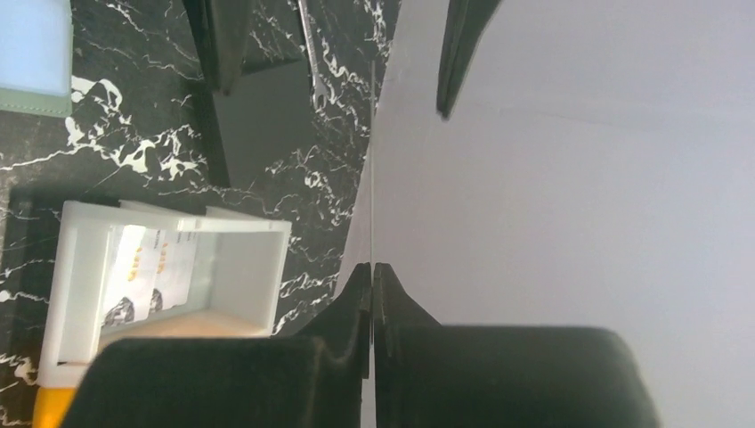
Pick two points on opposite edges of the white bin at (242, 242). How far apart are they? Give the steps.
Real size ≈ 18.4 cm
Opposite edges: (51, 292), (276, 307)
Size in the image = √((276 − 51)² + (307 − 292)²) = 225 px
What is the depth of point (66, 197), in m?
0.261
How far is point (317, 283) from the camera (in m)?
0.656
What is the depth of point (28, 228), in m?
0.244
